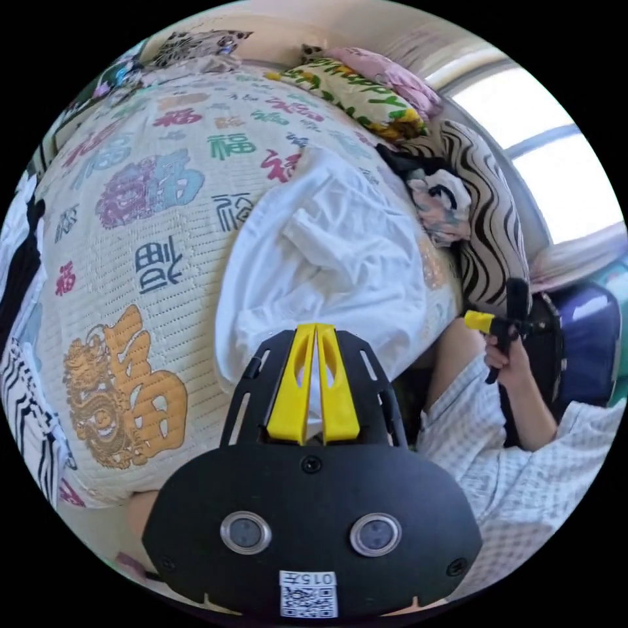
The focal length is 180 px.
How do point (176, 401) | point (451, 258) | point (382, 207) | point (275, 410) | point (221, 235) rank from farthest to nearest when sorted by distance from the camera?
point (451, 258) → point (382, 207) → point (221, 235) → point (176, 401) → point (275, 410)

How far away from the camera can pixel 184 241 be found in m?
0.206

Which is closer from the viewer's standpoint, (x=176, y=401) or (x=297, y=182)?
(x=176, y=401)

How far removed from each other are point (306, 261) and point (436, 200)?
671mm

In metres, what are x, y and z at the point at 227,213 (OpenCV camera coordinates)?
(-0.142, -0.170, 0.241)

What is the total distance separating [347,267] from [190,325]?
9.49 inches

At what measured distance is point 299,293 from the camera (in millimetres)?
267

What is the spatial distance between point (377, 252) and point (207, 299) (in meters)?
0.336

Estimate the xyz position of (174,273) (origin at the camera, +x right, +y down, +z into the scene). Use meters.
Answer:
(-0.190, -0.063, 0.195)

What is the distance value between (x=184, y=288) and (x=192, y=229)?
9.3 cm

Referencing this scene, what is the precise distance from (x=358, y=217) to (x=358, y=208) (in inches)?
1.17

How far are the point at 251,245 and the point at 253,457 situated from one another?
0.865 ft

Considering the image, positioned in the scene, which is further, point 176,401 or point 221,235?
point 221,235

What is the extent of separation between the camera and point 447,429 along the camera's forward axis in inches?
12.19

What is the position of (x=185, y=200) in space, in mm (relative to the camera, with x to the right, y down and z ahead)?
(-212, -194, 210)

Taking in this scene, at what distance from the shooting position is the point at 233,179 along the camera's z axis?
0.834 feet

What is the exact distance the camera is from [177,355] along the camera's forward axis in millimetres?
184

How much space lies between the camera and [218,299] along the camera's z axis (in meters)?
0.220

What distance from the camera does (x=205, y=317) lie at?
207 mm

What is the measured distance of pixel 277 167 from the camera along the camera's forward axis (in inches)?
11.82

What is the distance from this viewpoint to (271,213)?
26.2cm

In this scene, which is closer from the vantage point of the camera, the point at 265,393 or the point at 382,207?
the point at 265,393

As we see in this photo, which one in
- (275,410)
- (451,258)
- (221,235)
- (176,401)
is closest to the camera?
(275,410)
